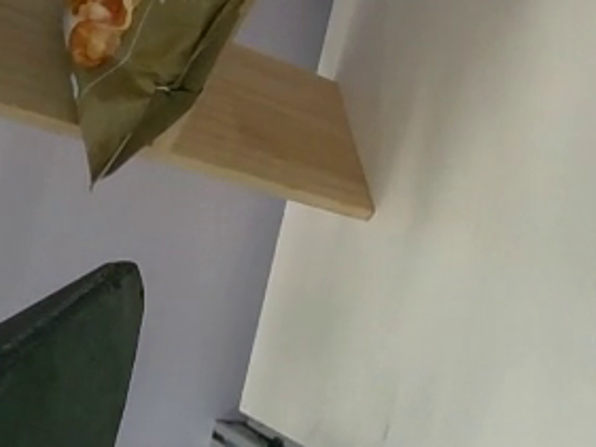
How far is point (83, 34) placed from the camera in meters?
0.621

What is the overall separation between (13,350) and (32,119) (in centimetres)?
56.0

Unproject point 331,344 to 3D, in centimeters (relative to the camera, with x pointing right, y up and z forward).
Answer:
(3.3, -11.1, 77.8)

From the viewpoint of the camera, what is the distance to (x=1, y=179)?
0.839 m

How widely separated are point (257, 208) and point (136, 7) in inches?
15.87

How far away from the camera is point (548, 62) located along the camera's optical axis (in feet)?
1.950

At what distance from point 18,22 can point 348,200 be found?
0.315m

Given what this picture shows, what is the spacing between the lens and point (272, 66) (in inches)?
33.50

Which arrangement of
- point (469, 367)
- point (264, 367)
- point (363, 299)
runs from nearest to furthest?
1. point (469, 367)
2. point (363, 299)
3. point (264, 367)

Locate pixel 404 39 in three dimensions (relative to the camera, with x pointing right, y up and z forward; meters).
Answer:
(0.103, 0.179, 0.792)

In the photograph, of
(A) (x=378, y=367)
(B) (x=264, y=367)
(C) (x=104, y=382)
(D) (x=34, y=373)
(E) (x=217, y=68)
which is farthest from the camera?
(B) (x=264, y=367)

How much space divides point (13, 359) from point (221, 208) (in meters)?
0.837

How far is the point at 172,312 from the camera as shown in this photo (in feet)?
3.021

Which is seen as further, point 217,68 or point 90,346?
point 217,68

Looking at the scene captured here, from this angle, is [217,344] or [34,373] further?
[217,344]

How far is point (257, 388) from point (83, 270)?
0.218 metres

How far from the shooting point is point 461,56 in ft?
2.289

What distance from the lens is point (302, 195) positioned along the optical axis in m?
0.739

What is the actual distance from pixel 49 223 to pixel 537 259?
511 millimetres

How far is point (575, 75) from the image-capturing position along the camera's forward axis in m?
0.565

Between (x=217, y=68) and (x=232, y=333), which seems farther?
(x=232, y=333)

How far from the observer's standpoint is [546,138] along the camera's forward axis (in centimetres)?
57.8

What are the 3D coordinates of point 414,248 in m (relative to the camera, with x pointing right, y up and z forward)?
(0.099, -0.021, 0.694)
